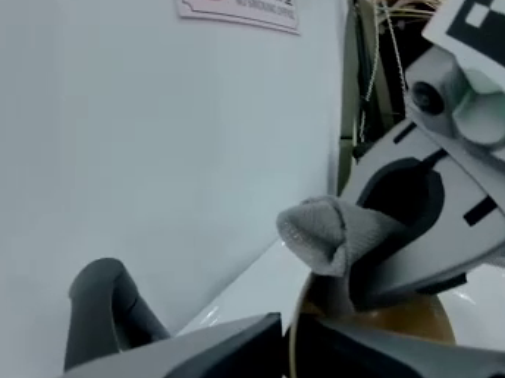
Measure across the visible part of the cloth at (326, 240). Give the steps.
Real size ≈ 3.3 cm
Edge pixels: (307, 265), (356, 205)
Apparent size = √((356 - 307)² + (265 - 205)²) = 77 px
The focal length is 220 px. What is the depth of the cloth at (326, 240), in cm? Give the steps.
Depth = focal length · real size / apparent size = 220 · 3.3 / 77 = 9.4 cm
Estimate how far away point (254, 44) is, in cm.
29.4
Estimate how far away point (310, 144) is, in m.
0.461
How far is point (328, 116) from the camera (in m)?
0.501
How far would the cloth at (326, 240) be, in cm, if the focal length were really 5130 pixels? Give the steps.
Depth = focal length · real size / apparent size = 5130 · 3.3 / 77 = 219.9 cm
